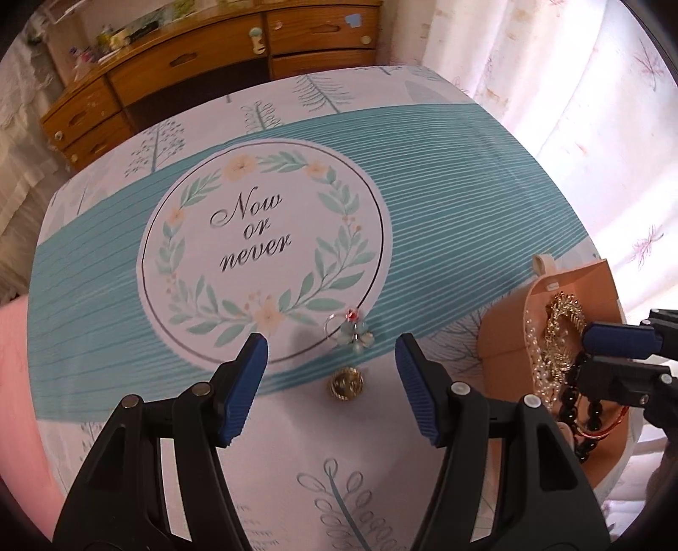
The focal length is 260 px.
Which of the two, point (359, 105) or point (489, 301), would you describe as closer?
point (489, 301)

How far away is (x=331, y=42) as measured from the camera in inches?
22.52

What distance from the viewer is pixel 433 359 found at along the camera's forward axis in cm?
14.7

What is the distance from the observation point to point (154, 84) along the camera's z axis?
50.2 cm

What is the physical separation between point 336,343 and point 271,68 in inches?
32.17

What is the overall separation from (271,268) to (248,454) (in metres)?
0.123

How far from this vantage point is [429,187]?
8.03 inches

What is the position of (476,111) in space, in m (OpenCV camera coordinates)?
(0.198, -0.211, 0.269)

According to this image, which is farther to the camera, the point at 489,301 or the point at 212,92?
the point at 212,92

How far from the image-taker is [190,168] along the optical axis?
21.5cm

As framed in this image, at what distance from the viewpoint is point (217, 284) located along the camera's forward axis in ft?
0.547

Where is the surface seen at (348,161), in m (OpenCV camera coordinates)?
(0.014, -0.091, 0.214)

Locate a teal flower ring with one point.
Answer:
[354,335]

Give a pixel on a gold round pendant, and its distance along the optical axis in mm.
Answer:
(346,385), 138 mm

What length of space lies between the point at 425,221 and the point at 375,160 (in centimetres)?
7.3

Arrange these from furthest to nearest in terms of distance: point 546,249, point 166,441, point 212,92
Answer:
point 212,92
point 546,249
point 166,441

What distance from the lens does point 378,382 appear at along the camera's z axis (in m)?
0.142

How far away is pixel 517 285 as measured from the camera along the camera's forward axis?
167mm

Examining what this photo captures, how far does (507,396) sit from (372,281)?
115mm
